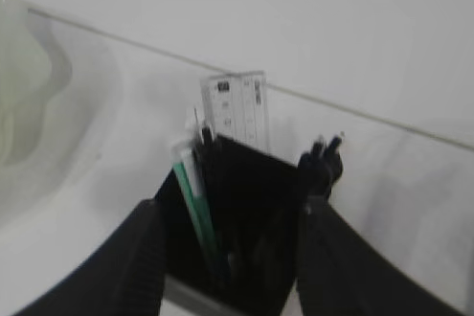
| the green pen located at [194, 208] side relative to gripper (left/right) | Left. |
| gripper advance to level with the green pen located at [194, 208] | 10 centimetres. |
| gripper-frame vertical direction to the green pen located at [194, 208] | Down. |
